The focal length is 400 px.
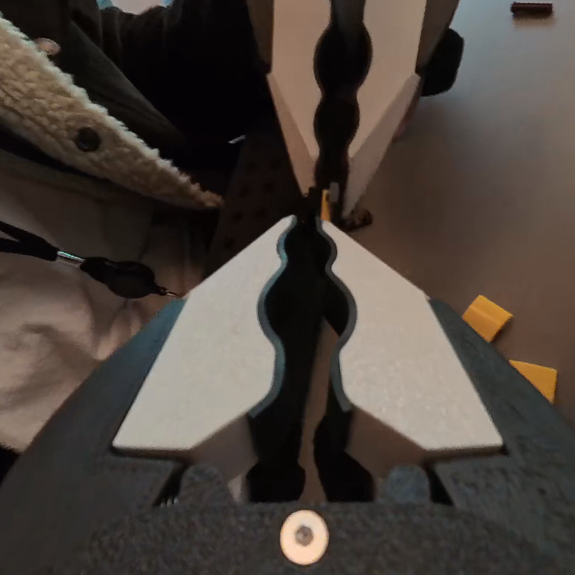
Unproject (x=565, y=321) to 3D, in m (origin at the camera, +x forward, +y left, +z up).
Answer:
(0.155, -0.114, -0.012)

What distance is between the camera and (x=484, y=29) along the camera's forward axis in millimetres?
233

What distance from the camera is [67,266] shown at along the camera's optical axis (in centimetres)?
29.2

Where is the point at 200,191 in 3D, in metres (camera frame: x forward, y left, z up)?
(0.301, 0.065, 0.076)

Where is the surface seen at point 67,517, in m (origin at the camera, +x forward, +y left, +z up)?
(0.059, 0.030, -0.031)

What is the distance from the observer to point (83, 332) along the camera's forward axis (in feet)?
0.95

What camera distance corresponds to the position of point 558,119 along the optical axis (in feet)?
0.61

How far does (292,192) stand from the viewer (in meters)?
0.26

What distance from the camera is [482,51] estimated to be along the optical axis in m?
0.23

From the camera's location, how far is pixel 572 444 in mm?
63

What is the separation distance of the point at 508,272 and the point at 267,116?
0.22 metres

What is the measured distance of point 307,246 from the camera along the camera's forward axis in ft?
0.76

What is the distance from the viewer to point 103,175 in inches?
11.10
